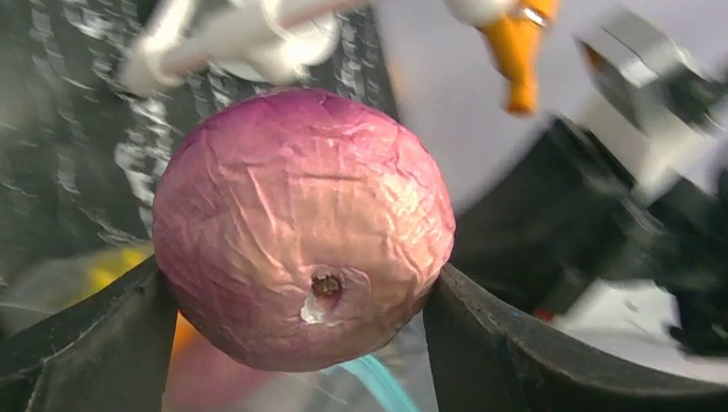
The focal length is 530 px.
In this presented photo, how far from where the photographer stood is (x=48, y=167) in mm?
362

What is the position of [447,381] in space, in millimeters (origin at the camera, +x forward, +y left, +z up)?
(110, -17, -36)

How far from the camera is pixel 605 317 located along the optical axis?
1.914ft

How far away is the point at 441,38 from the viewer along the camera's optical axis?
0.867m

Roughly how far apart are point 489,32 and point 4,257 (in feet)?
1.125

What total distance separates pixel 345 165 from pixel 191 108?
0.427 metres

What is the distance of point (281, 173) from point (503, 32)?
0.254 m

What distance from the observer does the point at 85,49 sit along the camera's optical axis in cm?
39.9

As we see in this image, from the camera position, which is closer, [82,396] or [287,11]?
[82,396]

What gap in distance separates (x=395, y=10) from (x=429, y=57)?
100 millimetres

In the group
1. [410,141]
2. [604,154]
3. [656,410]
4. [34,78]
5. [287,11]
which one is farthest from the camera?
[34,78]

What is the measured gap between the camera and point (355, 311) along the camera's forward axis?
11.1 cm

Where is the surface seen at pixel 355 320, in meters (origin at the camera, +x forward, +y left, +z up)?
(0.112, 0.002, -0.024)

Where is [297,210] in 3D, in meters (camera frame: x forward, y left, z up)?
(0.101, 0.013, -0.001)

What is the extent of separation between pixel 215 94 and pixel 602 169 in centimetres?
38.1

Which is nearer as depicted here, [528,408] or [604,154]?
[528,408]

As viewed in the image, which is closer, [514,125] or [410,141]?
[410,141]

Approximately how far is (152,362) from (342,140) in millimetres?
61

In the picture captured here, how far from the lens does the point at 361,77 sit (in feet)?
2.577

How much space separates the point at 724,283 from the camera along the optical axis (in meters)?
0.312

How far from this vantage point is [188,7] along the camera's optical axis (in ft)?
1.537

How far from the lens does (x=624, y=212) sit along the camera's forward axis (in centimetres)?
25.2

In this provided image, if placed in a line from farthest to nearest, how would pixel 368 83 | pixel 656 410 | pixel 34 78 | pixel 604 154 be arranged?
1. pixel 368 83
2. pixel 34 78
3. pixel 604 154
4. pixel 656 410
